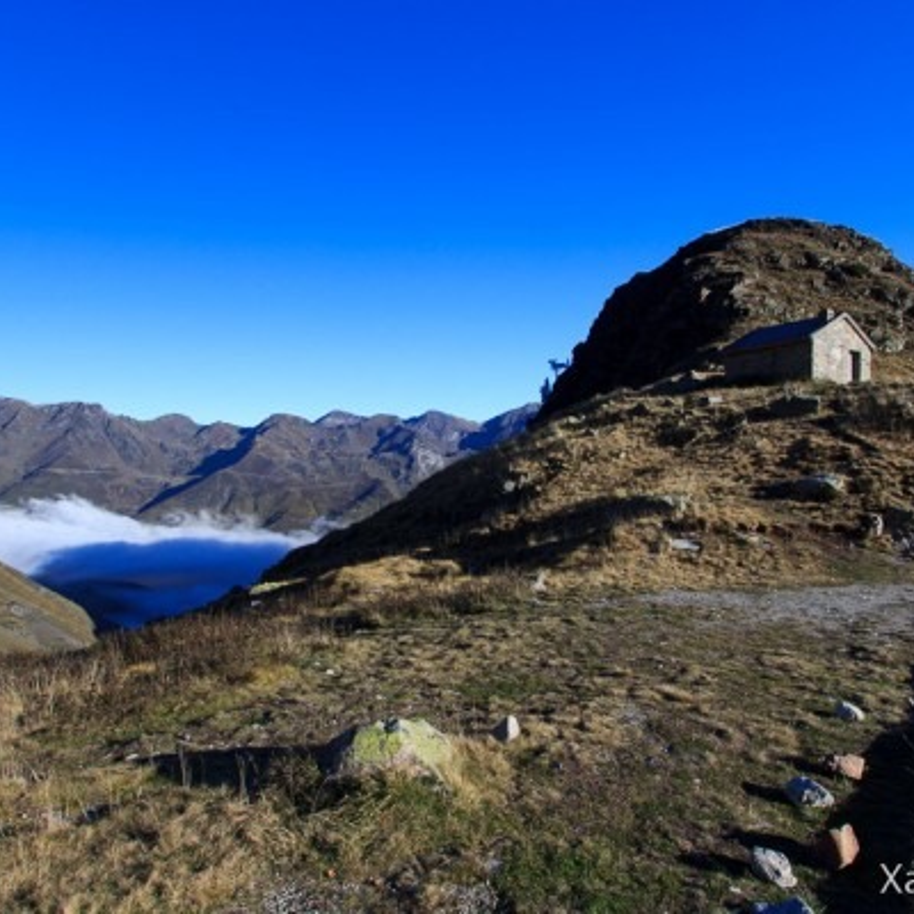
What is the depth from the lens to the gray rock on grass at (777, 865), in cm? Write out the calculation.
Opposite edges: (750, 853), (798, 881)
Actual size across the line of sight ≈ 39.8 cm
Size in pixels = √((798 - 750)² + (881 - 853)²) = 56 px
Focal length ≈ 800 px
Depth = focal length · actual size / size in pixels = 800 · 39.8 / 56 = 568.6 cm
